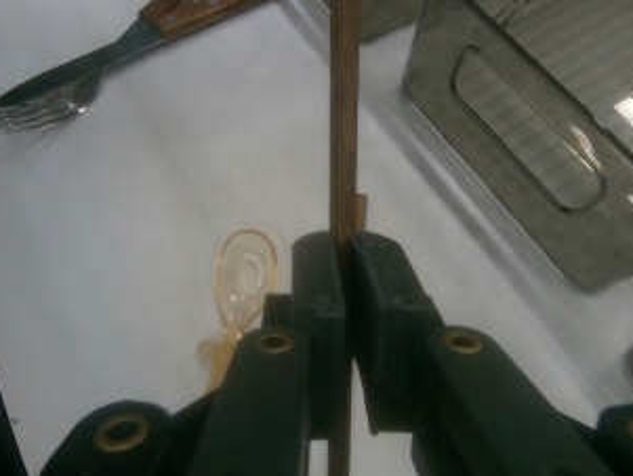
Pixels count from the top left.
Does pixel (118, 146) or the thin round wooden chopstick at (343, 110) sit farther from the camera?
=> pixel (118, 146)
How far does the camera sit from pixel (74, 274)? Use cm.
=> 21.3 centimeters
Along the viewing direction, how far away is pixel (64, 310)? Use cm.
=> 20.7 centimeters
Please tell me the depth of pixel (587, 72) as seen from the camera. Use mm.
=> 269 millimeters
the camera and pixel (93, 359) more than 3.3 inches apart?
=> yes
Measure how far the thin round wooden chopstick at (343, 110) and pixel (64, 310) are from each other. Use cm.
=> 18.1 centimeters
